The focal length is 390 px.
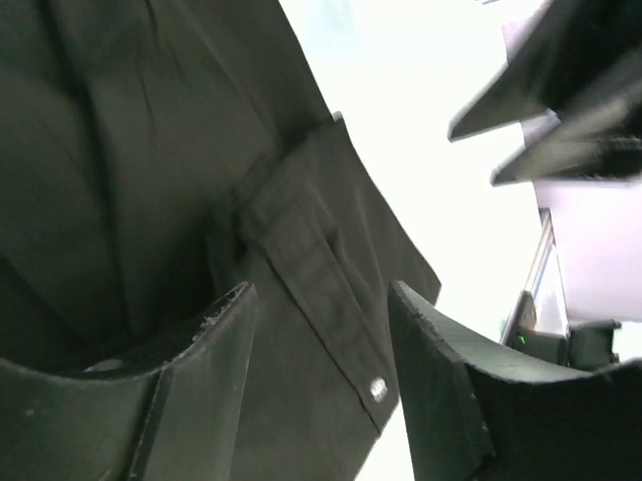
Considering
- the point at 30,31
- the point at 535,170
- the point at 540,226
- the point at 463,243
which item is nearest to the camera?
the point at 30,31

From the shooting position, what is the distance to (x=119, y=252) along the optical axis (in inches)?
6.43

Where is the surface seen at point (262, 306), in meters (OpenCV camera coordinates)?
(-0.034, 0.037, 0.213)

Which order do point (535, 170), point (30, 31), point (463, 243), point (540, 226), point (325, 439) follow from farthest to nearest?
point (540, 226), point (463, 243), point (325, 439), point (535, 170), point (30, 31)

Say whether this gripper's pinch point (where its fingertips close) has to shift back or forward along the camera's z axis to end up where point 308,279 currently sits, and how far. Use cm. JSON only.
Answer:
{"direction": "forward", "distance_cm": 8.9}

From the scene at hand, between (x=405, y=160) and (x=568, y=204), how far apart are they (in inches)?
20.94

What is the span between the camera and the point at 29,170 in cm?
14.3

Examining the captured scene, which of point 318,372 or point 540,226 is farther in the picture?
point 540,226

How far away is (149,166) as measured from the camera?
17.3 cm

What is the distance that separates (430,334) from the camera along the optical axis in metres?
0.092

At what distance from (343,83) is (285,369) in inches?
8.29

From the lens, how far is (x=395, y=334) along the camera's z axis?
13.3cm

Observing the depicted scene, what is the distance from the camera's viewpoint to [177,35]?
187mm

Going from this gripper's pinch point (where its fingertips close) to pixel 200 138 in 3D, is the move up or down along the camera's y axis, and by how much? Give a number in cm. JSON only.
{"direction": "up", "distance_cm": 6.6}

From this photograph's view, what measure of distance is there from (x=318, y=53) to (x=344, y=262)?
0.489ft

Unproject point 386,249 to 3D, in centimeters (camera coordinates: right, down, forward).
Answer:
(4.8, 0.9, 30.1)

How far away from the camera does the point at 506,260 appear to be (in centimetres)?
58.0

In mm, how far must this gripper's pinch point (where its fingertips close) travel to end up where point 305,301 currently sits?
89

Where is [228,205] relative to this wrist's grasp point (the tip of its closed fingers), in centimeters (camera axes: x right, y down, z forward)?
(-4.7, -3.4, 5.1)

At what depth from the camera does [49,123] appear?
0.148m

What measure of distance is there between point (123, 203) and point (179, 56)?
77 millimetres

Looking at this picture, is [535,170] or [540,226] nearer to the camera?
[535,170]

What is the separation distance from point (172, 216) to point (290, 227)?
0.070 metres

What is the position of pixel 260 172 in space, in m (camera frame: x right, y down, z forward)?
(-0.035, -0.035, 0.215)

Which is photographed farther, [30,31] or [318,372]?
[318,372]

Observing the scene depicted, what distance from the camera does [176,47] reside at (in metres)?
0.186

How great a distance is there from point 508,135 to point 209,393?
2.020 ft
